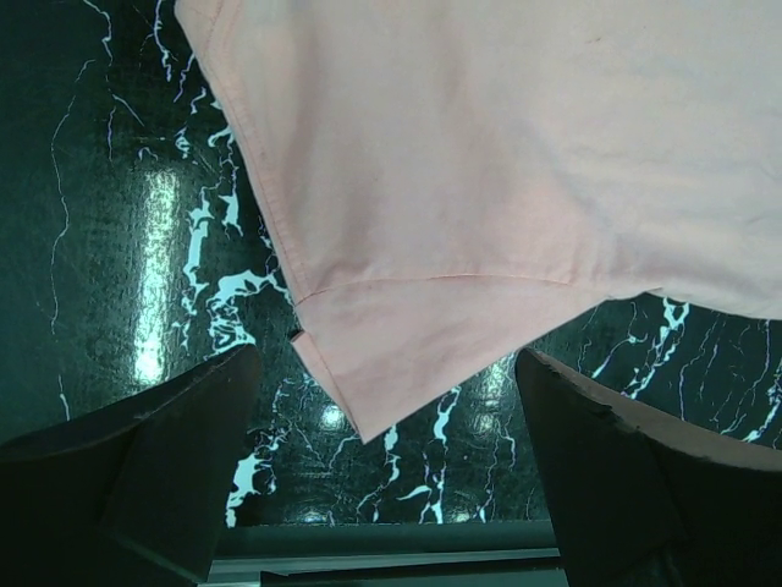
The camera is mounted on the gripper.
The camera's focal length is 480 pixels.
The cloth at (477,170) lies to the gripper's right.
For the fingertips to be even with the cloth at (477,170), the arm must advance 14.9 centimeters.
